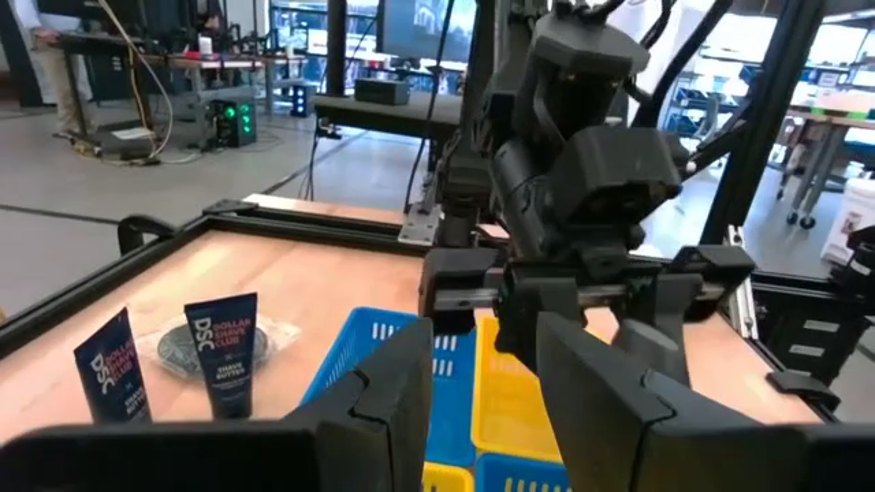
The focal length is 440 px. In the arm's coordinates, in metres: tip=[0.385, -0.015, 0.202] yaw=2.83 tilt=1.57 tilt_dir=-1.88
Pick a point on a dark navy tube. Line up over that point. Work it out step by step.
Dark navy tube: at (223, 316)
Going straight down, the gripper lands: below the picture
Gap right in the picture ≈ -0.149 m
Gap up in the picture ≈ 0.172 m
Picture right, in the arm's axes = (cos(yaw), sin(yaw)) = (cos(2.83), sin(2.83)) = (-0.952, 0.307)
Picture up, in the arm's axes = (-sin(yaw), cos(yaw)) = (-0.307, -0.952)
Move = gap right * picture right + gap up * picture up = -0.149 * (-0.952, 0.307) + 0.172 * (-0.307, -0.952) = (0.089, -0.209) m
Target = tip + move = (0.385, -0.015) + (0.089, -0.209) = (0.474, -0.224) m
Length of the move = sqrt(0.089^2 + (-0.209)^2) = 0.227 m
Already lined up (within 0.02 m)? 0.227 >= 0.02, so no
